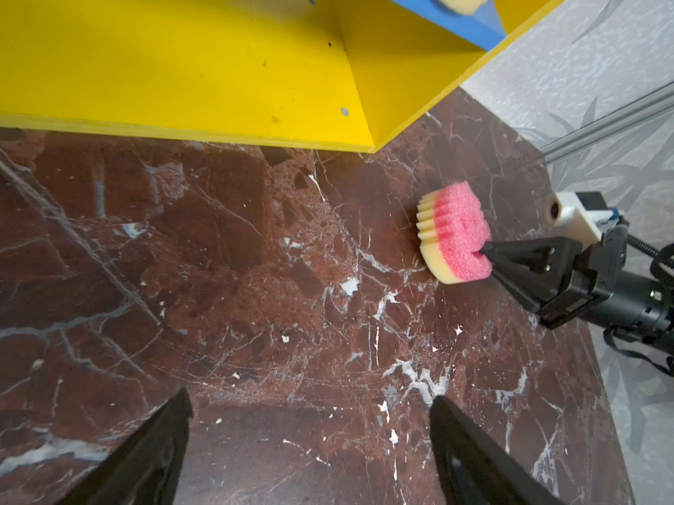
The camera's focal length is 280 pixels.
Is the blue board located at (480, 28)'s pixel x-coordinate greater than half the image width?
Yes.
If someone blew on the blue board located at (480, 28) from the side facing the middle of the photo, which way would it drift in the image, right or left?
Right.
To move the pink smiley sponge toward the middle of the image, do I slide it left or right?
Left.
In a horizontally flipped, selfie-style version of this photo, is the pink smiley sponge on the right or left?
Left.
